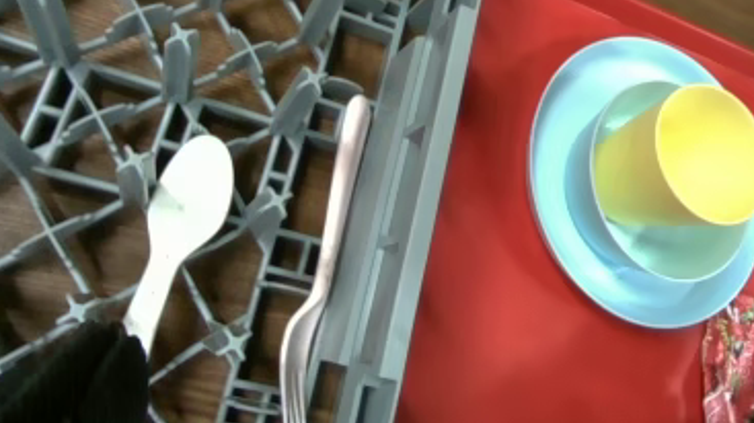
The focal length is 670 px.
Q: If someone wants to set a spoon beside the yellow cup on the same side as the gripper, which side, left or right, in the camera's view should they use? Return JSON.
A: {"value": "left"}
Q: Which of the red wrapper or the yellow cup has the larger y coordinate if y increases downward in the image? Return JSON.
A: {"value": "the red wrapper"}
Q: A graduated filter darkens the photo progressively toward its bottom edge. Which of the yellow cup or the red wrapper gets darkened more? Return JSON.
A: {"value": "the red wrapper"}
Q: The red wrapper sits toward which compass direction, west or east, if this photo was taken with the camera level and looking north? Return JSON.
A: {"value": "east"}
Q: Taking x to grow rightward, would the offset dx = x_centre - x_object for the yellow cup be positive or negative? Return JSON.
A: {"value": "negative"}
